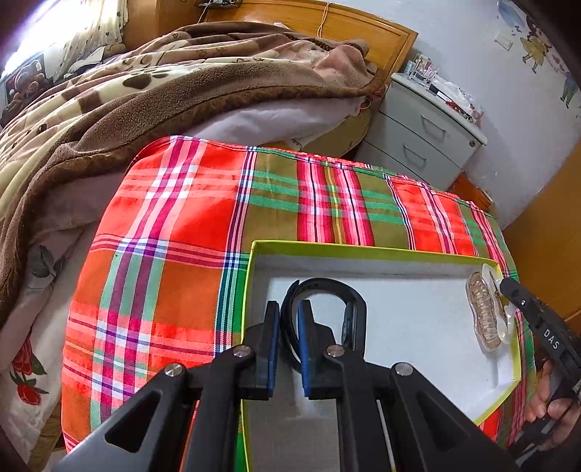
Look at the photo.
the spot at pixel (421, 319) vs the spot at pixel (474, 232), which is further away the spot at pixel (474, 232)
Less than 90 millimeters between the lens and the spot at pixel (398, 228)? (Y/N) N
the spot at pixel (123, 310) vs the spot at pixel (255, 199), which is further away the spot at pixel (255, 199)
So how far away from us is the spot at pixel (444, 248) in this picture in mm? 202 millimeters
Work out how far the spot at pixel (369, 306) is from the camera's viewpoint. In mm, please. 152 millimeters
